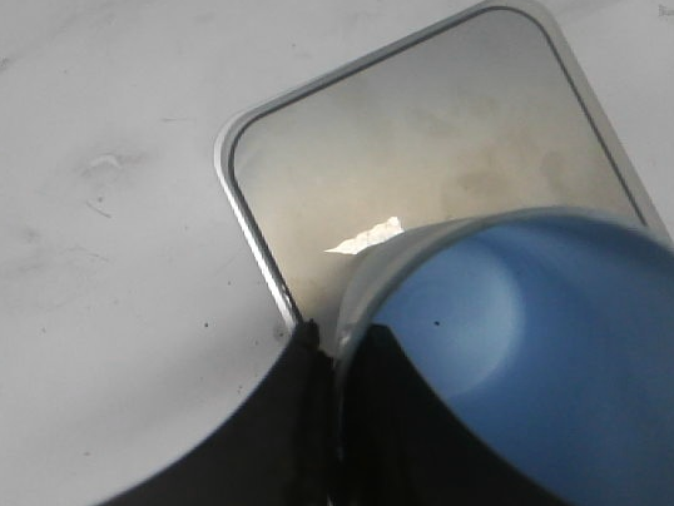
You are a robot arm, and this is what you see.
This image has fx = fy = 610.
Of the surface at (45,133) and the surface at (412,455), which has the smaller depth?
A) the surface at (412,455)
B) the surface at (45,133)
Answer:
A)
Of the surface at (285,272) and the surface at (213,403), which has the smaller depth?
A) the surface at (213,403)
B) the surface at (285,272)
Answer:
B)
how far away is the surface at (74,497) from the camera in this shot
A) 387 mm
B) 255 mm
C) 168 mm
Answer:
B)
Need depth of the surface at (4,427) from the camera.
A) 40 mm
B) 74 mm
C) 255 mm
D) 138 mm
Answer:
C)
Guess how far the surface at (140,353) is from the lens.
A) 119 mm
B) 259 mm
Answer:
B)
